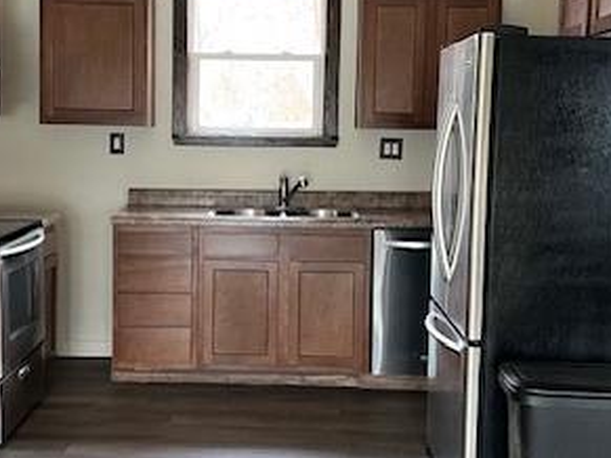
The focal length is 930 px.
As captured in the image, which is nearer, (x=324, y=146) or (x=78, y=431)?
(x=78, y=431)

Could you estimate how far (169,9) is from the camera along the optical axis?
17.0 feet

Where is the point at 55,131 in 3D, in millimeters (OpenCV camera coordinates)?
(-1436, -561, 5273)

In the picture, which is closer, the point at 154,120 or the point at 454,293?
the point at 454,293

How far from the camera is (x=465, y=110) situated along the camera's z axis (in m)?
3.26

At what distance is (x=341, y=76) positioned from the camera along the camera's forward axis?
527cm

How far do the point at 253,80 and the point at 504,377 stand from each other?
278cm

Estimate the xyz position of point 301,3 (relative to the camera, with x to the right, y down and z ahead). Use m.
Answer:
(-0.03, -1.29, 5.27)

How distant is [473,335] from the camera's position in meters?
3.21

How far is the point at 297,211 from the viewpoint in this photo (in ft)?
17.2

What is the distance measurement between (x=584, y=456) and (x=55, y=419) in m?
2.48

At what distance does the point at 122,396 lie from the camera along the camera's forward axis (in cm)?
475

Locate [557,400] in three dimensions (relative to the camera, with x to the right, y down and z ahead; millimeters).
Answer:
(752, 509, 2886)

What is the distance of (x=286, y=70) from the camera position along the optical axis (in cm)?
530

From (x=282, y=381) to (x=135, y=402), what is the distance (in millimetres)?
790

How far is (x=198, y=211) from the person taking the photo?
5211 mm

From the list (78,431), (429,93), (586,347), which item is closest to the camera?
(586,347)

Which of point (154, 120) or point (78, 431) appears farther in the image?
point (154, 120)

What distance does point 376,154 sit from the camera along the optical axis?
5344mm

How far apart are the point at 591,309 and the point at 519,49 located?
2.95 feet

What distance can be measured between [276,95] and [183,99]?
53 centimetres

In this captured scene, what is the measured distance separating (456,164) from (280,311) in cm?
180

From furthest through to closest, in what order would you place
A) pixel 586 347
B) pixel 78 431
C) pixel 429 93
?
pixel 429 93
pixel 78 431
pixel 586 347
